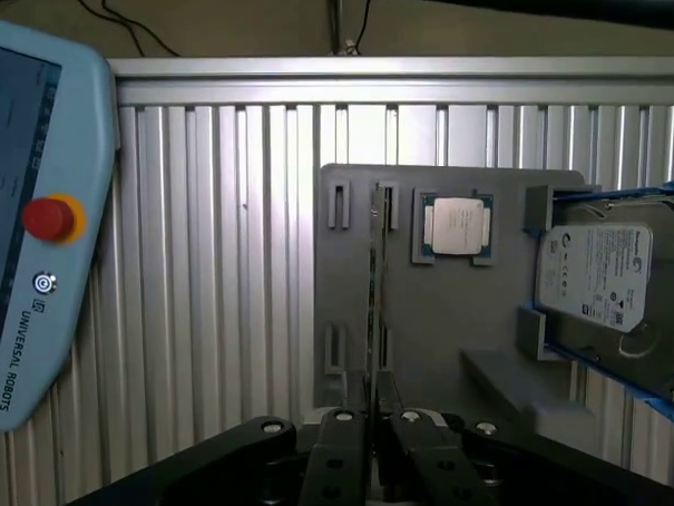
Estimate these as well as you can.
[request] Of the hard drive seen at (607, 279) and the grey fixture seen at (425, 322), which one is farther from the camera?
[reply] The grey fixture.
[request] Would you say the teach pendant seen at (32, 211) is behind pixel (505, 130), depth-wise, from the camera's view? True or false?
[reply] False.
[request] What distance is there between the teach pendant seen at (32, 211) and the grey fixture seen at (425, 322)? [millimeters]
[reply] 292 millimeters.
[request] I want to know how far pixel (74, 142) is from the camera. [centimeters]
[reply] 30.6 centimeters.
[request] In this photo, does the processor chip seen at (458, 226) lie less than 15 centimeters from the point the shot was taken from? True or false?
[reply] False.
